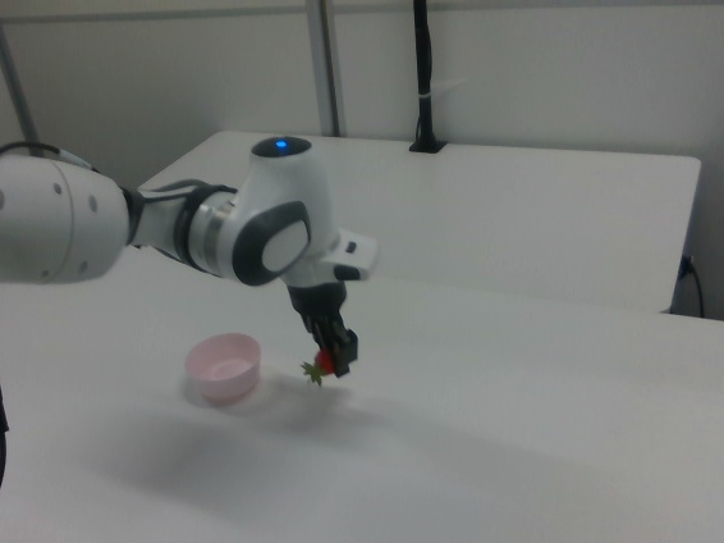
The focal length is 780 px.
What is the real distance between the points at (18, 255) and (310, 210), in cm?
36.1
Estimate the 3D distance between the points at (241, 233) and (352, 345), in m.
0.250
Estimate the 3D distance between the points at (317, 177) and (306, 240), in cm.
7.3
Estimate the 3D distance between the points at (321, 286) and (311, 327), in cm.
10.1
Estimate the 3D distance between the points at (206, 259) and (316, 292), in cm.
16.5
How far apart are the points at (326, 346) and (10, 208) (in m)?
0.513
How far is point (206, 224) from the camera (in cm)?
85.2
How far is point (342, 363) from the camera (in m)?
1.024
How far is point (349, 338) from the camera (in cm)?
99.4
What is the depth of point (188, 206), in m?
0.876
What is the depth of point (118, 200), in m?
0.689
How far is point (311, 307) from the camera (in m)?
0.983
